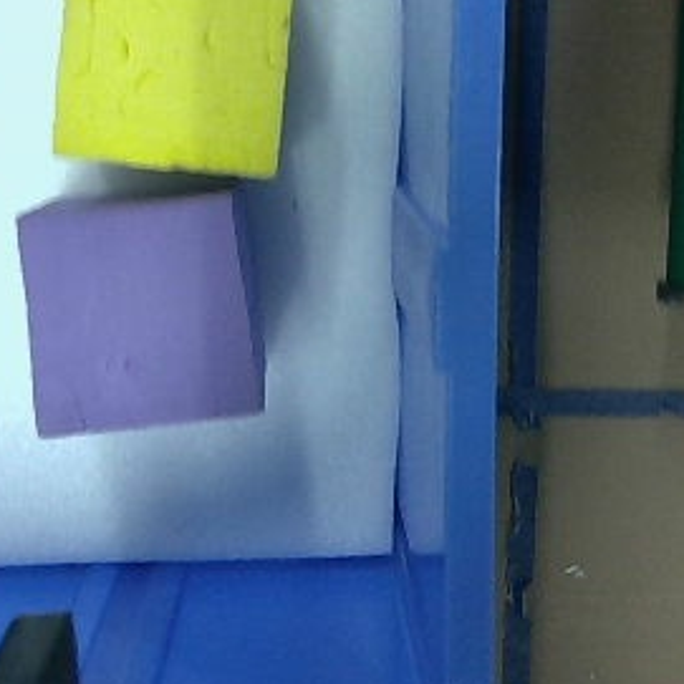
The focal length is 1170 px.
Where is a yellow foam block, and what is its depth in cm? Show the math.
Position in the image: (172, 51)
Edges: (64, 38), (285, 59)
Apparent size = √((285 − 64)² + (59 − 38)²) = 222 px
Physical size ≈ 5.8 cm
Depth = focal length × physical size ÷ apparent size = 1170 × 5.8 ÷ 222 = 30.6 cm
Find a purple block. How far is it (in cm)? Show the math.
Position in the image: (140, 296)
Edges: (131, 201), (153, 425)
Apparent size = √((153 − 131)² + (425 − 201)²) = 225 px
Physical size ≈ 6.1 cm
Depth = focal length × physical size ÷ apparent size = 1170 × 6.1 ÷ 225 = 31.7 cm
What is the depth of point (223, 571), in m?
0.385
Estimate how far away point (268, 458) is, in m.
0.379
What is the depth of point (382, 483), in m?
0.380
